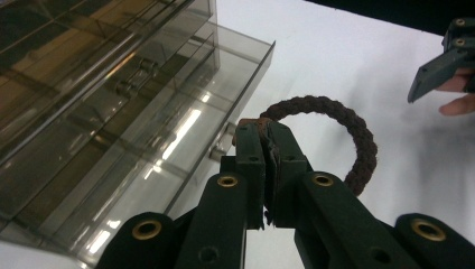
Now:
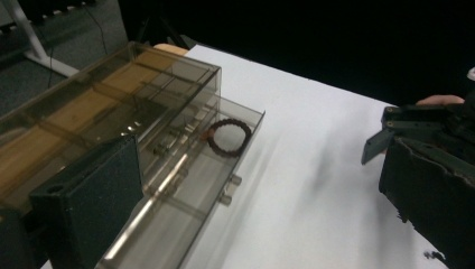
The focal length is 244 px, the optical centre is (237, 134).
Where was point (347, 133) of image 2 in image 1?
[384, 72]
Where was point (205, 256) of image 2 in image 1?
hidden
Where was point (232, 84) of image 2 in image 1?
[238, 18]
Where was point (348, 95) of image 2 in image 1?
[387, 25]
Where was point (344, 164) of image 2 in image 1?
[378, 110]
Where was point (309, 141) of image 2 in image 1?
[333, 83]
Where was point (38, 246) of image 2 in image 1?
on the gripper
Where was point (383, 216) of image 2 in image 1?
[428, 175]
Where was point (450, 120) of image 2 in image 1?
out of view
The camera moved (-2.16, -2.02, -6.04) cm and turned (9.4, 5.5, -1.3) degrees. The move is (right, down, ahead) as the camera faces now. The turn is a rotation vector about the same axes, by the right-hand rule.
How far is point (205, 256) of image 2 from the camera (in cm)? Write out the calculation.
Match in image 1: hidden, so can't triangulate
Depth ≈ 24.6 cm
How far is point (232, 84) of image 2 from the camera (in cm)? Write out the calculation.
Match in image 1: (238, 18)
Lens distortion: small
With the camera's turn undone = (238, 18) rotated by (-9.4, -5.5, 1.3) degrees = (217, 63)
Shift in y = 63 − 84 = -21 px
Pixels from centre = 63 − 134 = -71 px
Depth = (focal length × move down − pixels from centre × move ahead) ÷ shift = (244 × (-2.02) − (-71) × (-6.04)) ÷ (-21) = (-492.88 − 428.84) ÷ (-21) = -921.72 ÷ (-21) = 43.9 cm
